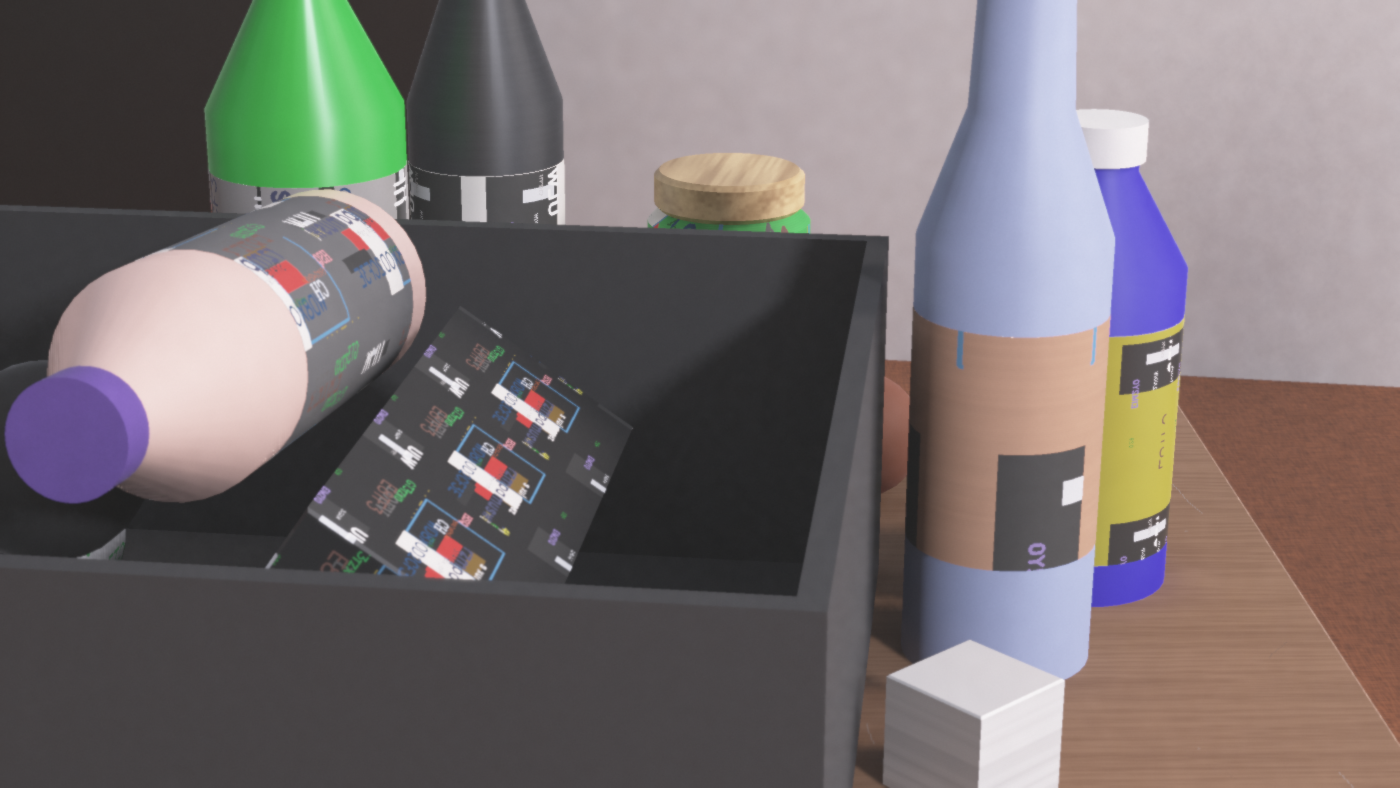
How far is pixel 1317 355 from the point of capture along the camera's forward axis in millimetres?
3675

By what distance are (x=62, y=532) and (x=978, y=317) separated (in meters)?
0.268

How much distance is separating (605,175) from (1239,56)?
1039mm

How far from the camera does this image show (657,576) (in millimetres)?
778

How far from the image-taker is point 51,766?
0.508 m

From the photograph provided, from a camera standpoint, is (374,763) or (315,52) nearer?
(374,763)

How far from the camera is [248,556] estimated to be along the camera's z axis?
0.793m

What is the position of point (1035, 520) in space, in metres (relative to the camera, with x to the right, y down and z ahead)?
(0.102, 0.038, 0.686)

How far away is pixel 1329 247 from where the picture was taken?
361.4 centimetres

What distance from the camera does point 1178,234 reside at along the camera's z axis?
3647 mm

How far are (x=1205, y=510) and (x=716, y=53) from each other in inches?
113.91

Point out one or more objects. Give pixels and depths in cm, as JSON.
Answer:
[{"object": "block", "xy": [972, 722], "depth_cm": 61.4}]

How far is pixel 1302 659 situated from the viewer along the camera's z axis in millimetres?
725

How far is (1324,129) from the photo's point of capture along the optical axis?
355.5 cm

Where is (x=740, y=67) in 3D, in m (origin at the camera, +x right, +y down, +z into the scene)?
(0.066, -0.529, 3.672)

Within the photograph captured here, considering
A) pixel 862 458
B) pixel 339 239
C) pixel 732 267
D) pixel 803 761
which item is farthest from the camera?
pixel 732 267

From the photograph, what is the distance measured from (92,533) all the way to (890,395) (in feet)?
1.056
